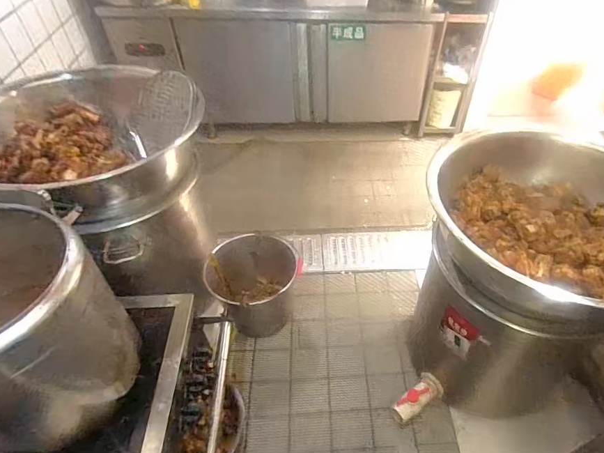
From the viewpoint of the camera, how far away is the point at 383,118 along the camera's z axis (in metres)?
2.760

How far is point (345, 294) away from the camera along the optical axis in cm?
183.9

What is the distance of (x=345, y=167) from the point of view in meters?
2.568

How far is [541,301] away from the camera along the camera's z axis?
101.8cm

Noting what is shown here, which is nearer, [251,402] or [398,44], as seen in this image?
[251,402]

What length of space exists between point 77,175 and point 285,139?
5.432ft

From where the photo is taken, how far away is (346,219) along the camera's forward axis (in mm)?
2243

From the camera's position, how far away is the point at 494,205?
1.214 m

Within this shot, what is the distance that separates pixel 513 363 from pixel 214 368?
1.013 metres

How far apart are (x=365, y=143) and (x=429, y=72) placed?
0.608 m

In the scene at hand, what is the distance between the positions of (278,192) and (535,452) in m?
1.831

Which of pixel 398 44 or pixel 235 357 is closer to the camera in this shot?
pixel 235 357

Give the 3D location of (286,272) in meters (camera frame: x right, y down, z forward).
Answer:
(-0.060, 0.216, 1.826)

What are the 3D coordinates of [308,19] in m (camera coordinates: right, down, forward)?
(0.060, -1.178, 2.403)

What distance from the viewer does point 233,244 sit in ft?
5.557

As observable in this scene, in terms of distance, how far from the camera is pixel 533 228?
3.439 feet

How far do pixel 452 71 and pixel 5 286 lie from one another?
2.601 meters

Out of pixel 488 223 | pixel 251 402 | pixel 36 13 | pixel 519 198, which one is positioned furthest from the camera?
pixel 36 13

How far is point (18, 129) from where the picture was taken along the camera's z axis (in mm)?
1529

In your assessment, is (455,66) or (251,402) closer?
(251,402)

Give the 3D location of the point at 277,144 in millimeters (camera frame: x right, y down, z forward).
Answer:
(-141, -532, 2724)

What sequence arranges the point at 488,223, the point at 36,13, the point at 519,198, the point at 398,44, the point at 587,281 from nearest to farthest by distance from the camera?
the point at 587,281 < the point at 488,223 < the point at 519,198 < the point at 36,13 < the point at 398,44

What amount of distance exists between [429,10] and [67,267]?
2422mm
